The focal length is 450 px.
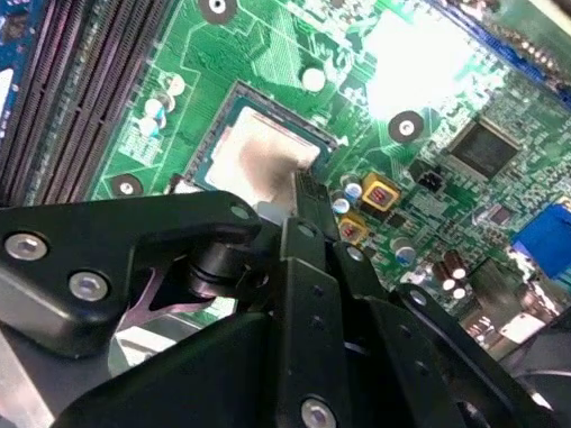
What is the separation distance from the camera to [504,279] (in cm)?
17.9

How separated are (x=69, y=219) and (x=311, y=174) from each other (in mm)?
99

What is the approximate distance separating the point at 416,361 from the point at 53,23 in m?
0.140

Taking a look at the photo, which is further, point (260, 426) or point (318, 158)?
point (318, 158)

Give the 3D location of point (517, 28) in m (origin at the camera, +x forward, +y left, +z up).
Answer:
(0.099, -0.050, 0.040)

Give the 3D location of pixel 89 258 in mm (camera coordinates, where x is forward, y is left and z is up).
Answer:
(73, 33, -8)

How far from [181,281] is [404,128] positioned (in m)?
0.097

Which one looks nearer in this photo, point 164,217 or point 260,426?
point 260,426

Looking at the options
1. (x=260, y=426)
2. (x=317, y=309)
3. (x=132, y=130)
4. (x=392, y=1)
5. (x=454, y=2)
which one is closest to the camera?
(x=260, y=426)

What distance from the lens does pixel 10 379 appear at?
6.5 centimetres

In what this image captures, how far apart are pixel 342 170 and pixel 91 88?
0.093 meters

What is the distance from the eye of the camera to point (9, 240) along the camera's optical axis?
68 millimetres

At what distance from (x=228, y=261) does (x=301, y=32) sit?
0.266 feet

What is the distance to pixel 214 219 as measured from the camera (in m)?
0.104

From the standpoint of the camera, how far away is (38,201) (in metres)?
0.171

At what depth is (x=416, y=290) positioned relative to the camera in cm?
12.6

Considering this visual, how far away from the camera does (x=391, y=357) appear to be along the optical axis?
8.4cm

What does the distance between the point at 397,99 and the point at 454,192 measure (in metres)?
0.045

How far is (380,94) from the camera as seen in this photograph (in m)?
0.155

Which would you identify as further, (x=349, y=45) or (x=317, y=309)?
(x=349, y=45)

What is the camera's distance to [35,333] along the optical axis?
0.065 meters

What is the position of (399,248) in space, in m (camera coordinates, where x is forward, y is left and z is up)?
(0.179, -0.046, -0.014)

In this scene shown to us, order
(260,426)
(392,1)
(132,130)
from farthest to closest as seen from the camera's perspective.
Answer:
(132,130)
(392,1)
(260,426)
